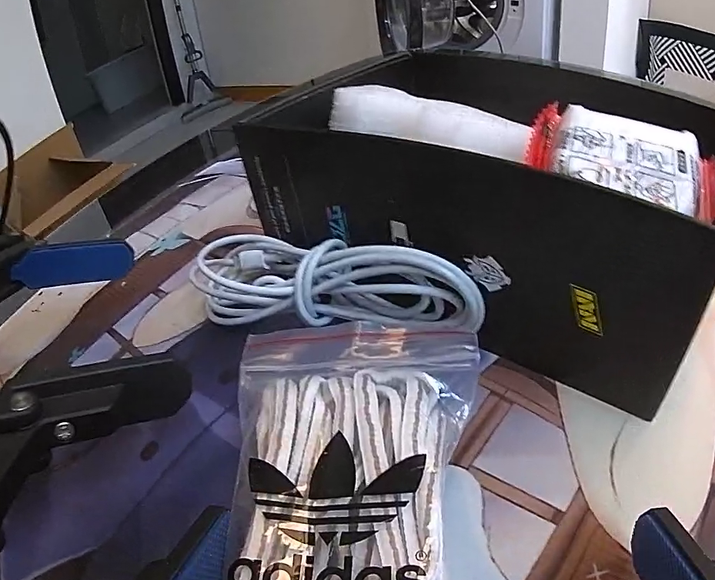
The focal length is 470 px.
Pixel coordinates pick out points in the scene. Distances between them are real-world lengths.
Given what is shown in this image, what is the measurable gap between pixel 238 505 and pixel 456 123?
15.9 centimetres

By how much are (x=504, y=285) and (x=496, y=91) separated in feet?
0.425

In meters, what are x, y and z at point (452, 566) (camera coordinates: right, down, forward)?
(0.023, 0.072, 0.106)

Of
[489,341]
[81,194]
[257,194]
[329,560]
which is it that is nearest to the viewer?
[329,560]

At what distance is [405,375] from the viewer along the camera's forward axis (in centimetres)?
13.0

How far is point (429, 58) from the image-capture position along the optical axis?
232 millimetres

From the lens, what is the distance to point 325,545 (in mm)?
93

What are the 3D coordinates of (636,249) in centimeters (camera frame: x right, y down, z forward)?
(6.7, -1.2, 10.1)

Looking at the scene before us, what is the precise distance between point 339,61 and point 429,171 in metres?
1.800

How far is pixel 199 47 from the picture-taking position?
2.091 meters

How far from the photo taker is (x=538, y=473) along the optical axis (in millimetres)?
122

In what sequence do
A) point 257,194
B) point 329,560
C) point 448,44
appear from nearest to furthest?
point 329,560 < point 257,194 < point 448,44

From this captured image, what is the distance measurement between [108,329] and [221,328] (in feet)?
0.239

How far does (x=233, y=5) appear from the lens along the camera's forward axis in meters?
1.835

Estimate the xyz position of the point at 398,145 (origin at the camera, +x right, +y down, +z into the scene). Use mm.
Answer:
(11, -43, 134)

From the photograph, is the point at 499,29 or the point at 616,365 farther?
the point at 499,29

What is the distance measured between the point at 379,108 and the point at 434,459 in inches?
5.85

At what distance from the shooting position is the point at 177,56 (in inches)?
80.57

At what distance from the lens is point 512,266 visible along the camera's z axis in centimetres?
13.2

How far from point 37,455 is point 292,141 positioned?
0.127 metres

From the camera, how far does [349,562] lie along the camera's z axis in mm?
89

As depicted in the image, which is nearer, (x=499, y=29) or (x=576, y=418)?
(x=576, y=418)
